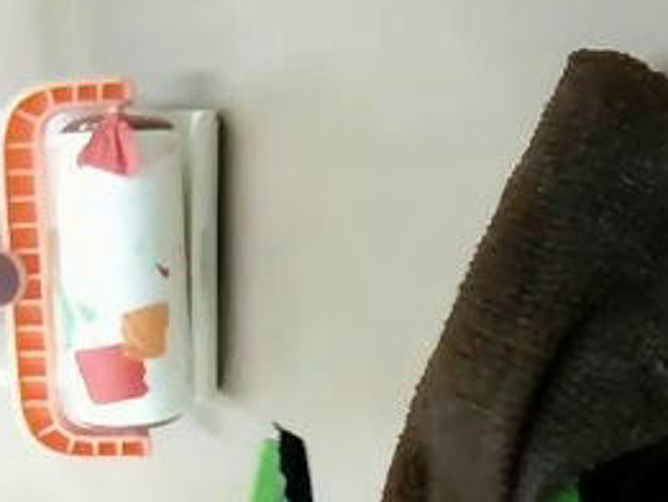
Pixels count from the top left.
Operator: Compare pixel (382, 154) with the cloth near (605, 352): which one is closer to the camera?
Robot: the cloth near (605, 352)
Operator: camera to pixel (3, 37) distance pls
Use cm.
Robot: 54.8cm
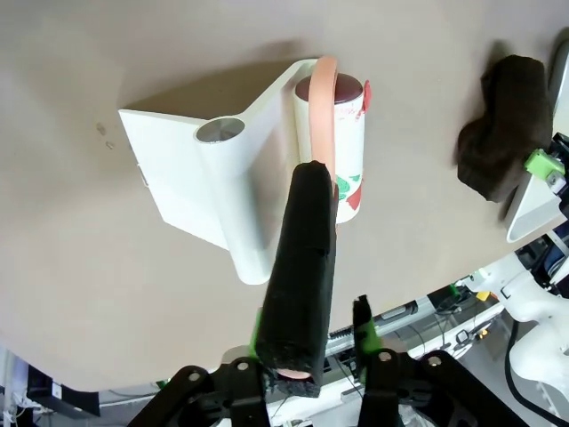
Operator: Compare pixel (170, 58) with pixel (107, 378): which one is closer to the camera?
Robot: pixel (170, 58)
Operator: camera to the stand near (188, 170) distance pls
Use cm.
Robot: 18.8cm
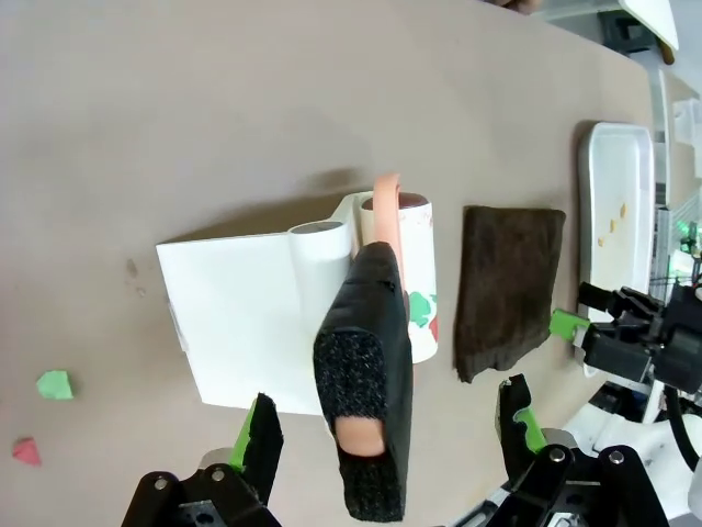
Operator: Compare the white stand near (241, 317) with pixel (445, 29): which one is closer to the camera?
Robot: the white stand near (241, 317)
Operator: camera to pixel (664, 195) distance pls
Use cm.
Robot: 133.1cm
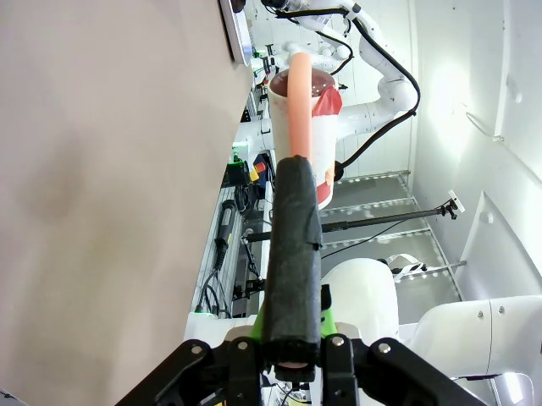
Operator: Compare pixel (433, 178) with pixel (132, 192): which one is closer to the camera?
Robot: pixel (132, 192)
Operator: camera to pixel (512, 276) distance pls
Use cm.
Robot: 200.7cm
